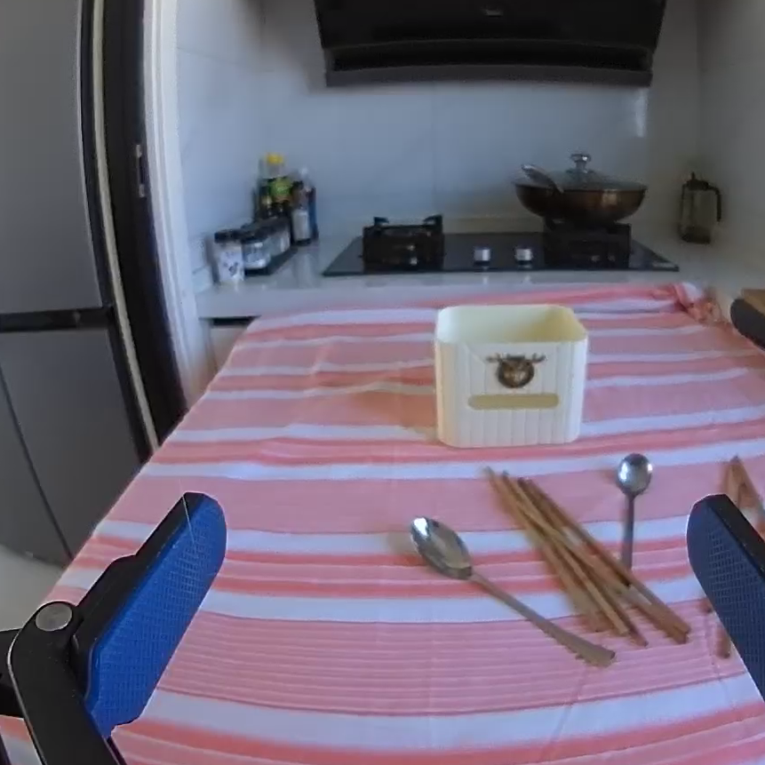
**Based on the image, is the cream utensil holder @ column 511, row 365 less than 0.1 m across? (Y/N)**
N

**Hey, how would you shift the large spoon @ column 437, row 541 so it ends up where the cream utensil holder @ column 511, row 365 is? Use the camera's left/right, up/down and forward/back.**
0.071 m to the right, 0.138 m up and 0.128 m forward

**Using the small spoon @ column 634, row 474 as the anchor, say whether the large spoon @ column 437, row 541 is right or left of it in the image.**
left

